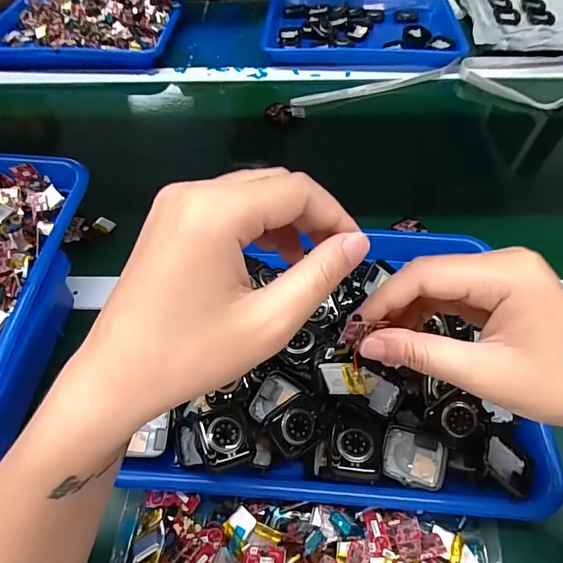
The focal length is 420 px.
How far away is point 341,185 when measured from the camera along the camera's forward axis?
2.22 meters

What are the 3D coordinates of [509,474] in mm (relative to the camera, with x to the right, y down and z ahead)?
(157, 134, 290)

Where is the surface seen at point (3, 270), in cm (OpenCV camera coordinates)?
(-21.9, -0.9, 32.2)

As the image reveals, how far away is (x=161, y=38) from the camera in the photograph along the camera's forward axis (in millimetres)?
726

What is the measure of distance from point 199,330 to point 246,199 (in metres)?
0.05

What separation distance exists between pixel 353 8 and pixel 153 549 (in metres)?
0.91

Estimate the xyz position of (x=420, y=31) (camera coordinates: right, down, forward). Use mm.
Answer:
(237, -426, 737)

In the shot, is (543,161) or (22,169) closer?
(22,169)

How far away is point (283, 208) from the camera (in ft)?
0.50

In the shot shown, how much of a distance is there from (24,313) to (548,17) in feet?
2.78

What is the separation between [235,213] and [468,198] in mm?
2323

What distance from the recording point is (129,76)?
72.6 cm

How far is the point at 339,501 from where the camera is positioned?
0.28m

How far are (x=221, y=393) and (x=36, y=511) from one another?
153 mm

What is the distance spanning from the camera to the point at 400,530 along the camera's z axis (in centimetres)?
27.6

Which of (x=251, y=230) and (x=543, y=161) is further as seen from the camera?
(x=543, y=161)

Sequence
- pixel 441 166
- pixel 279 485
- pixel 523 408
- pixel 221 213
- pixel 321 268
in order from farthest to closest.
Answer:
1. pixel 441 166
2. pixel 279 485
3. pixel 523 408
4. pixel 321 268
5. pixel 221 213

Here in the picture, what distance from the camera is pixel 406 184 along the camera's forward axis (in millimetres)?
2186

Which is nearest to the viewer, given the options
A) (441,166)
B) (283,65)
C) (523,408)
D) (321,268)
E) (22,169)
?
(321,268)

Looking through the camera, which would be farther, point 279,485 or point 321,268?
point 279,485

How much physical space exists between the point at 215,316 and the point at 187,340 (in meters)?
0.01

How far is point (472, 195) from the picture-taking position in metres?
2.20

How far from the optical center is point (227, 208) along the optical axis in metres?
0.14
